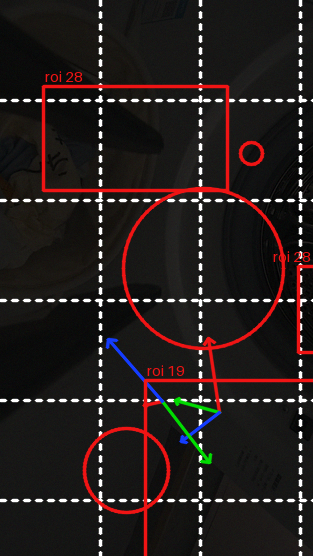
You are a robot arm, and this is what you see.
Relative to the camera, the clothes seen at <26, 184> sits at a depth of 329 millimeters.
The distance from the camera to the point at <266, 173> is 370 millimeters.
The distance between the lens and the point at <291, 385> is 348 millimeters.
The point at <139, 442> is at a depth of 1105 millimeters.
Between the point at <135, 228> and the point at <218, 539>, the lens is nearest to the point at <135, 228>.
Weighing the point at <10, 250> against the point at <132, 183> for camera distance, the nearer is the point at <10, 250>.
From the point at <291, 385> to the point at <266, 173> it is 237 millimeters.
